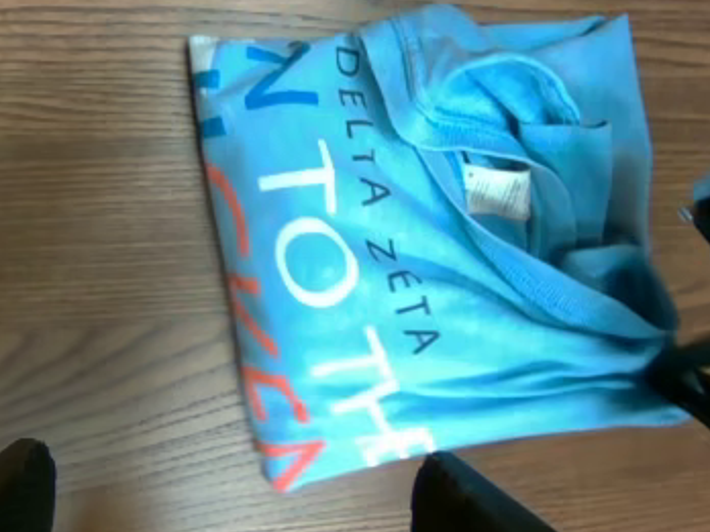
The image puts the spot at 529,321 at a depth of 30.6 centimeters.
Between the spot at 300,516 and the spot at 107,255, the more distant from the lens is the spot at 300,516.
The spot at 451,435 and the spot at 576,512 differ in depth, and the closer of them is the spot at 451,435.
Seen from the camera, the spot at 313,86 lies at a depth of 28.9 centimeters.
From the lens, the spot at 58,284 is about 30.0 centimeters away.
